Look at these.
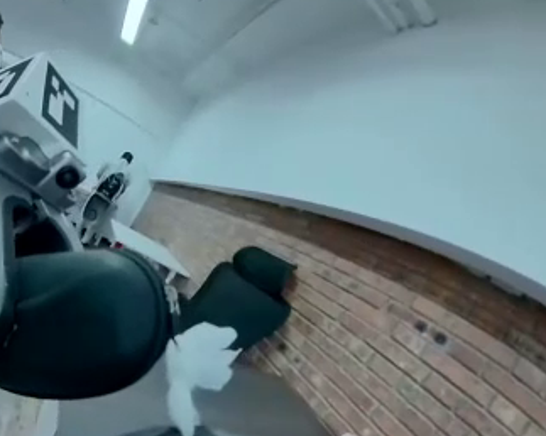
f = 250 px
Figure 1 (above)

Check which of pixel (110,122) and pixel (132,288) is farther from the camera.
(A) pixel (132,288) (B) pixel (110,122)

(B) pixel (110,122)

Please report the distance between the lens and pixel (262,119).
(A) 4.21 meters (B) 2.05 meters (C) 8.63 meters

(B) 2.05 meters

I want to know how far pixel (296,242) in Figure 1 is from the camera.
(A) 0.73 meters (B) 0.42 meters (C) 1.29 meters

(C) 1.29 meters

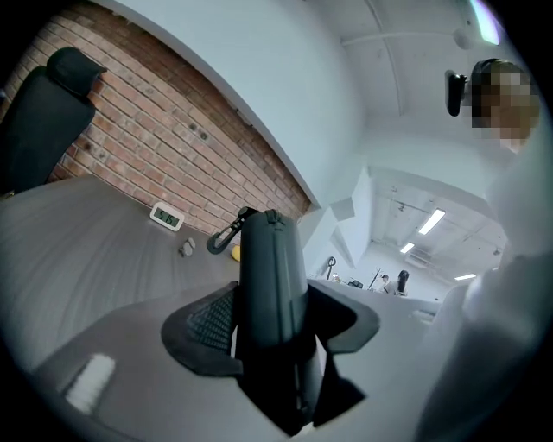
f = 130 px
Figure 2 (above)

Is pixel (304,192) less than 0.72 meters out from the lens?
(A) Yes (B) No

(B) No

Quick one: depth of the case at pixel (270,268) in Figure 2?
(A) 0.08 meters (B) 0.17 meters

(A) 0.08 meters

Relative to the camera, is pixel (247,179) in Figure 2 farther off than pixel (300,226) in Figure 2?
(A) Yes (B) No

(B) No

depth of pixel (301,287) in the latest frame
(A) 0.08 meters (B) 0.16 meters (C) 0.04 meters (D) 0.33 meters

(A) 0.08 meters

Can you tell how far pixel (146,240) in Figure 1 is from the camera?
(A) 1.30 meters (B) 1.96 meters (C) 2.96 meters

(B) 1.96 meters

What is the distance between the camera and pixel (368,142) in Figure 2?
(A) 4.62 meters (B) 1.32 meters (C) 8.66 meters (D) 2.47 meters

(B) 1.32 meters

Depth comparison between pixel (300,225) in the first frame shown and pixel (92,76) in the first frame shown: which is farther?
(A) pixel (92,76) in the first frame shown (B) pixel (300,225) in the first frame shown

(A) pixel (92,76) in the first frame shown

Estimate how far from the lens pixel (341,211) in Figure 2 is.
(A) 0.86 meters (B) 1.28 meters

(B) 1.28 meters

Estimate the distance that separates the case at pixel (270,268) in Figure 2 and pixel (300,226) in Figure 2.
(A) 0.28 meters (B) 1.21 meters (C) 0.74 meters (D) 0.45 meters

(B) 1.21 meters

